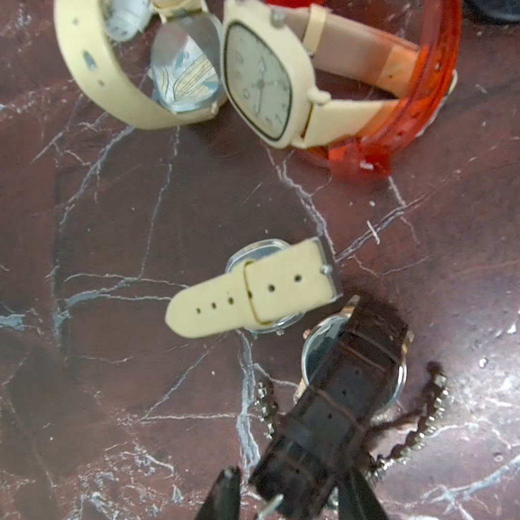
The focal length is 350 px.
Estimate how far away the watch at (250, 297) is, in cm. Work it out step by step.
Actual size ≈ 1.7 cm
Edges: (239, 263), (261, 329)
Apparent size = √((261 - 239)² + (329 - 263)²) = 70 px
Depth = focal length × actual size / apparent size = 350 × 1.7 / 70 = 8.5 cm
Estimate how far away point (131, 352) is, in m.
0.17
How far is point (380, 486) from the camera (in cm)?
14.6
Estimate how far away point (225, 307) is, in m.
0.09
